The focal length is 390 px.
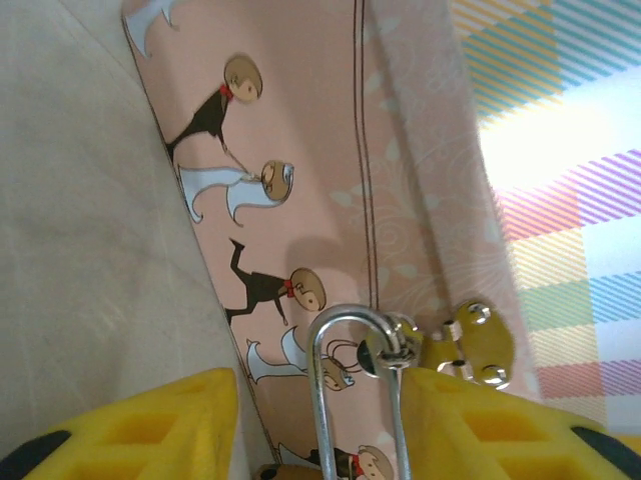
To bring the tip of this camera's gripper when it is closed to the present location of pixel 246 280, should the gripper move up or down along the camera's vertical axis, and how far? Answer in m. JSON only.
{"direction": "up", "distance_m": 0.023}

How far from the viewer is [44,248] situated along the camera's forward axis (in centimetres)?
8.1

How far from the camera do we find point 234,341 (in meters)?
0.128

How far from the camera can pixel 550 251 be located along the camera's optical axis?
511mm

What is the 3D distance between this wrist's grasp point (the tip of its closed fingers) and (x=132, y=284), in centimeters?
5.3

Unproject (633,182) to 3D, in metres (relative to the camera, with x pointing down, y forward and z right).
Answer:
(-0.066, 0.438, 0.359)

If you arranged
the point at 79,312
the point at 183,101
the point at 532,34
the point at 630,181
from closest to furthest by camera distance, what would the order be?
the point at 79,312 → the point at 183,101 → the point at 532,34 → the point at 630,181

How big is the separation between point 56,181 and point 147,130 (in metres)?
0.034

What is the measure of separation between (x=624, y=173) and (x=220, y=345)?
50.0 centimetres

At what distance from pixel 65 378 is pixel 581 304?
2.096 feet

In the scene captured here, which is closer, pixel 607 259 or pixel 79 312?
pixel 79 312

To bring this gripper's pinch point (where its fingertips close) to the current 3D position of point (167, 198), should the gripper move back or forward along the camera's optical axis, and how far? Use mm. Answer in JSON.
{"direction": "forward", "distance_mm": 22}

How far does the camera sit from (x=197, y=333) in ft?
0.374

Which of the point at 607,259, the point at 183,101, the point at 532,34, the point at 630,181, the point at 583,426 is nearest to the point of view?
the point at 583,426

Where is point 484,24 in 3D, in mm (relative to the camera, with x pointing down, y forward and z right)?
(-212, 380, 166)

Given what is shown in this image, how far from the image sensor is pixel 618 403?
0.651m

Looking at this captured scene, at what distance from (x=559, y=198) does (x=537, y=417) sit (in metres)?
0.482

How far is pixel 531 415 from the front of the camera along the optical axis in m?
0.067

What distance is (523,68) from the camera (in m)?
0.395

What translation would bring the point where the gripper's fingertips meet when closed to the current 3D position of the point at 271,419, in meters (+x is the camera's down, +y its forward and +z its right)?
(0.027, 0.043, -0.016)

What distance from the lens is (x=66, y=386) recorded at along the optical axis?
0.260 feet

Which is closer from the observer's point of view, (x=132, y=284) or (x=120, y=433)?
(x=120, y=433)

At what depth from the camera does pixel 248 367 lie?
130 millimetres

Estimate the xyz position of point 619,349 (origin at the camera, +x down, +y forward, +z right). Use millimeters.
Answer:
(163, 583, 457)

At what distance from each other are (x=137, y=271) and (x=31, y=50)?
0.182 ft

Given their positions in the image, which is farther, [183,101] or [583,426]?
[183,101]
